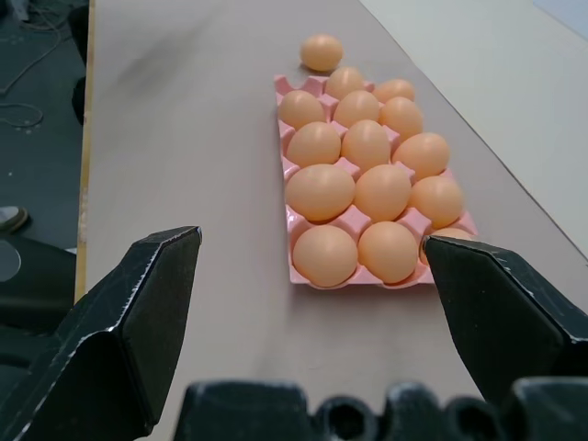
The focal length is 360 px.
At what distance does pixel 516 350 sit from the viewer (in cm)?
6.6

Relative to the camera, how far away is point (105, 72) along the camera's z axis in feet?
1.240

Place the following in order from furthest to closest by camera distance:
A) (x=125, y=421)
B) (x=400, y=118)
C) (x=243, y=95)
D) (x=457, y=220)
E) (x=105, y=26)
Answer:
(x=105, y=26)
(x=243, y=95)
(x=400, y=118)
(x=457, y=220)
(x=125, y=421)

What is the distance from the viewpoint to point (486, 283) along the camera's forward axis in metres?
0.075

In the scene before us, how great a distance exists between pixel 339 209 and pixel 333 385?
0.110 meters

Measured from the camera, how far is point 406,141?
11.79 inches

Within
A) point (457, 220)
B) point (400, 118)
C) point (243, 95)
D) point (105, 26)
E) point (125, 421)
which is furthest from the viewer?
point (105, 26)

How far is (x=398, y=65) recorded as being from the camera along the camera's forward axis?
1.491 ft

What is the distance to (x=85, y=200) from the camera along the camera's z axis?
0.268m

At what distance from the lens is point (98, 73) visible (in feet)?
1.234

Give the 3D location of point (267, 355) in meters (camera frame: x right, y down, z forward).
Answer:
(-0.013, 0.079, 0.211)

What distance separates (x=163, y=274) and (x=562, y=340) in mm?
71

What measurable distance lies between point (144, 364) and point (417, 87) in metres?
0.440

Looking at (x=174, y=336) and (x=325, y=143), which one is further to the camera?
(x=325, y=143)

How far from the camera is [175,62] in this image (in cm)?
40.2

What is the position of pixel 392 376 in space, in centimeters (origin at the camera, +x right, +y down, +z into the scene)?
(6.0, 9.1, 21.1)

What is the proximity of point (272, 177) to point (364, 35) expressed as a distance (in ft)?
1.028

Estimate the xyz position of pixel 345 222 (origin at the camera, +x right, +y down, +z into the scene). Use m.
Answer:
(0.037, 0.002, 0.245)

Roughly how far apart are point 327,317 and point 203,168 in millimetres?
160

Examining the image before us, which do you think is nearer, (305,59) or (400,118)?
(400,118)

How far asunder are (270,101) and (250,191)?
0.419ft

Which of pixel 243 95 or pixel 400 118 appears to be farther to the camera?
pixel 243 95

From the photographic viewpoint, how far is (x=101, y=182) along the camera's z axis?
0.281 m
